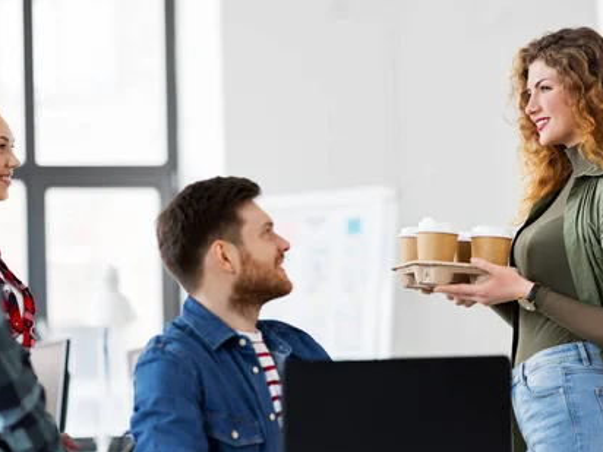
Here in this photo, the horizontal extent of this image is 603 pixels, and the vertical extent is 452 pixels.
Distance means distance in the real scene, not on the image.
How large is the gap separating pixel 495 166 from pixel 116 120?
6.21 feet

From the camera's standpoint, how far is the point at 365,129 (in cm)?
623

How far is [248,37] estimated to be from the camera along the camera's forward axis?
619 cm

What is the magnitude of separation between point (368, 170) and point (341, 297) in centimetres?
69

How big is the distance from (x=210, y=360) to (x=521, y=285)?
2.77ft

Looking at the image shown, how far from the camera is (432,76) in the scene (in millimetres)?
6201

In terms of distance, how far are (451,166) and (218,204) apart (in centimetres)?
371

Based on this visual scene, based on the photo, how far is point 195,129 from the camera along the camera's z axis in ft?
21.3

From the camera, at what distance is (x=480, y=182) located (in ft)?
20.2

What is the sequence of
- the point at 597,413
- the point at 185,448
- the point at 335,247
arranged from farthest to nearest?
the point at 335,247
the point at 597,413
the point at 185,448

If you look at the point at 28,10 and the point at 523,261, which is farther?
the point at 28,10

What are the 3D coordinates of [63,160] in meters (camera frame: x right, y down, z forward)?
(-1.17, -0.32, 6.61)

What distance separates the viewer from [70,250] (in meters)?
6.59

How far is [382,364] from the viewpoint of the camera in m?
2.01

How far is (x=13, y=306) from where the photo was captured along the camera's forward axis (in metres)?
2.96

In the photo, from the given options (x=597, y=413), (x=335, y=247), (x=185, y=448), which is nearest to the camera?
(x=185, y=448)

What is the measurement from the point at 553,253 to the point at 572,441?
0.43m

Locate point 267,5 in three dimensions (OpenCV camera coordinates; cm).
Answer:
(-16, -102, 622)

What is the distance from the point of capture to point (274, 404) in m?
2.46

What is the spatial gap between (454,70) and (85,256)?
2.00 metres

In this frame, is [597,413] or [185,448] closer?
[185,448]

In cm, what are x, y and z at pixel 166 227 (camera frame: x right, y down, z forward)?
(-26, 0, 255)

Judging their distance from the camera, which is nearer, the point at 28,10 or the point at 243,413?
the point at 243,413
